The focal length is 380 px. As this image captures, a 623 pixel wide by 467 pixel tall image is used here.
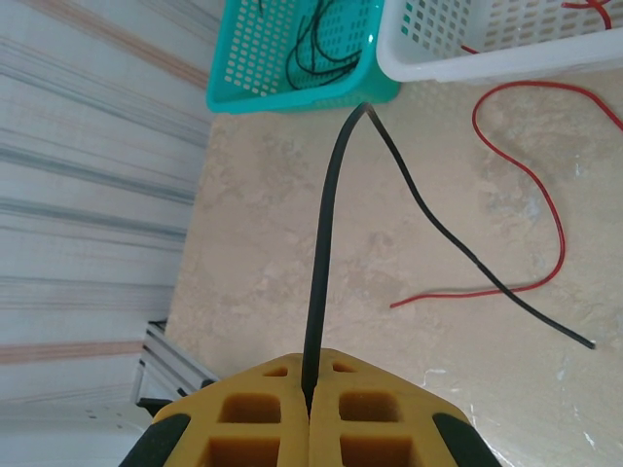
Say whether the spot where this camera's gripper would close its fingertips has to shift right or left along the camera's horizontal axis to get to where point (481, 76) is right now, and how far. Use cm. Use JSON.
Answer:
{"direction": "right", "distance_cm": 11.8}

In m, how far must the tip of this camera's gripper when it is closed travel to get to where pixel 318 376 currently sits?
0.017

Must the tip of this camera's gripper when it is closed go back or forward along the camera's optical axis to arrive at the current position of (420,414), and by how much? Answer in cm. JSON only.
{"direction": "back", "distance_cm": 3.0}

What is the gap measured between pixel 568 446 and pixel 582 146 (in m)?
0.230

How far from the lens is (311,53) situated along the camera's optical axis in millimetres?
528

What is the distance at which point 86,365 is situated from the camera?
66.8 centimetres

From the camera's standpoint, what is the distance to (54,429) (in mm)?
326

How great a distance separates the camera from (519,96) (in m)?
0.343

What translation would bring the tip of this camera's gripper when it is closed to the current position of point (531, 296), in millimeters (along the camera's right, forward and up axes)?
(182, 219, -20)

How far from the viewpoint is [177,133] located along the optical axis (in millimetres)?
716

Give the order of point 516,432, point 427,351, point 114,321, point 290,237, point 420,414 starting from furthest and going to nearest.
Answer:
1. point 114,321
2. point 290,237
3. point 427,351
4. point 516,432
5. point 420,414

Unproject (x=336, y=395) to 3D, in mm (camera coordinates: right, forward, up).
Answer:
(5, 70, -30)

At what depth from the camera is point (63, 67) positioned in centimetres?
57.2

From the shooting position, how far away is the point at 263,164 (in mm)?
572

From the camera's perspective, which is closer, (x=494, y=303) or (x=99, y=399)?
(x=494, y=303)

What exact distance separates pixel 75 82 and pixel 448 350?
640 millimetres

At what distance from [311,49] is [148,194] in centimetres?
38.6

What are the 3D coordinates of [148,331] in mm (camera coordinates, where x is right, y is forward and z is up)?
(-308, 731, -192)

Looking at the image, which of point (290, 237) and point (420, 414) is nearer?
point (420, 414)

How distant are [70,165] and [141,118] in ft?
0.466

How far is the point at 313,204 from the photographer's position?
0.491 m

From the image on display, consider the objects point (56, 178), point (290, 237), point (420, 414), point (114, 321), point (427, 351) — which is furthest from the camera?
point (114, 321)

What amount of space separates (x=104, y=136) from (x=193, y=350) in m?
0.381

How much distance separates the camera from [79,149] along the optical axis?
0.604 m

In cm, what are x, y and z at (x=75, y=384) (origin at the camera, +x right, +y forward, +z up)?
(-40.7, 66.2, -26.8)

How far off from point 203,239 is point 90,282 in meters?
0.208

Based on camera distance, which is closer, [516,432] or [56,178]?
[516,432]
